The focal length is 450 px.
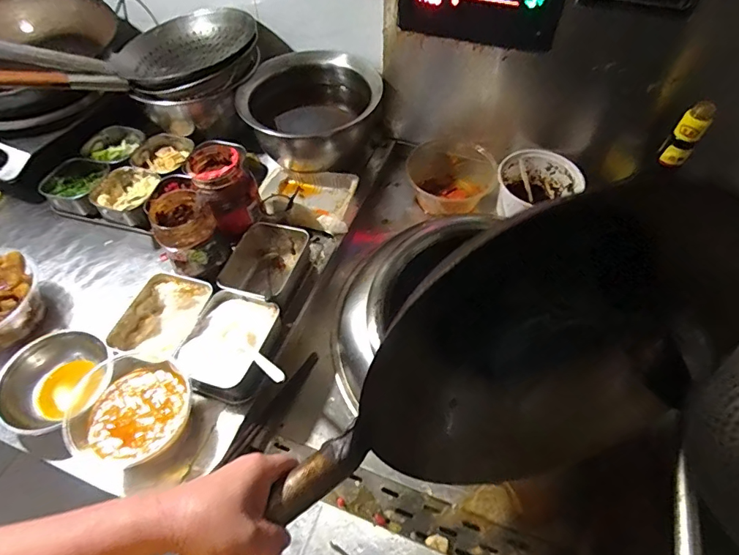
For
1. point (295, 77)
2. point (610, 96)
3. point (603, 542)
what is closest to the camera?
point (603, 542)

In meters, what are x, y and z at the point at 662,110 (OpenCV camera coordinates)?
(0.496, -0.283, 0.765)

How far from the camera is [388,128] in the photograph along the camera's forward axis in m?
0.93

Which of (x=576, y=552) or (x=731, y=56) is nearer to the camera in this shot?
(x=576, y=552)

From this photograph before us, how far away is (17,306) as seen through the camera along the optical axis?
63.0 cm

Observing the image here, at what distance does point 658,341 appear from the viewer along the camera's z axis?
18.04 inches

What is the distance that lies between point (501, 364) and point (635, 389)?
151 millimetres

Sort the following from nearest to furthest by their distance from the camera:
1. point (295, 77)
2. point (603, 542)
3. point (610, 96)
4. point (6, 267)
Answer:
point (603, 542)
point (6, 267)
point (610, 96)
point (295, 77)

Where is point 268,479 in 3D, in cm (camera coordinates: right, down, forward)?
(-8.3, 16.5, 36.9)

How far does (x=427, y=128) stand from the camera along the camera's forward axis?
3.308ft

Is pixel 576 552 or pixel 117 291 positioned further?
pixel 117 291

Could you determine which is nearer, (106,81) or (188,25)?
(106,81)

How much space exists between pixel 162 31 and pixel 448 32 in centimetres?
55.7

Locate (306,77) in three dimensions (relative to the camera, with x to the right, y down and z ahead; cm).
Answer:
(-12.5, -39.9, 90.3)

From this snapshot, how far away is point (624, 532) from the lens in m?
0.51

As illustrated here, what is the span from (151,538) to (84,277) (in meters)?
0.56

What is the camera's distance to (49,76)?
28.13 inches

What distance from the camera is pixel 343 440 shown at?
0.40 metres

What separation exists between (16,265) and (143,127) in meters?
0.36

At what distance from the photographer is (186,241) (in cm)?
62.2

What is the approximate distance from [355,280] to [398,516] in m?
0.36

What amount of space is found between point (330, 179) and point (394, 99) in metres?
0.21

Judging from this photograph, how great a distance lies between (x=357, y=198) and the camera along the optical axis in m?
0.81
